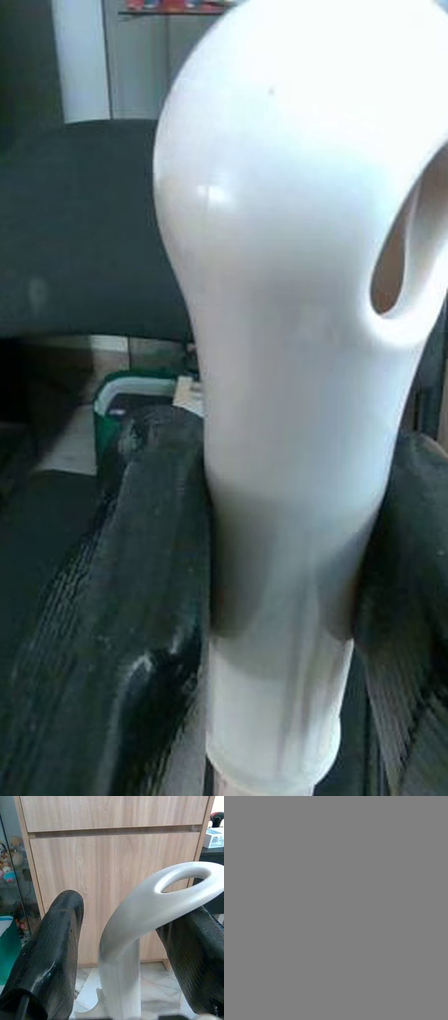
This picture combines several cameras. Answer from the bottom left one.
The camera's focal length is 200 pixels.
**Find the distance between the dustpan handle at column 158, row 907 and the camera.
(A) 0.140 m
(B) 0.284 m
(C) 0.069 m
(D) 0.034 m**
(C) 0.069 m

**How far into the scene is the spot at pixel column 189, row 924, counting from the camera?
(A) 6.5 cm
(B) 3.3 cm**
(A) 6.5 cm

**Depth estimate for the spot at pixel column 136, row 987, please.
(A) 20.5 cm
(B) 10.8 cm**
(B) 10.8 cm

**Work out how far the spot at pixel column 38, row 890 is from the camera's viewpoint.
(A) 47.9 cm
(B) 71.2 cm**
(B) 71.2 cm

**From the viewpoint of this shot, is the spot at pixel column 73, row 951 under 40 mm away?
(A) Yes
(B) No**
(B) No

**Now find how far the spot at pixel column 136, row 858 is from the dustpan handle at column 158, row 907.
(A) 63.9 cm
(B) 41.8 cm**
(A) 63.9 cm

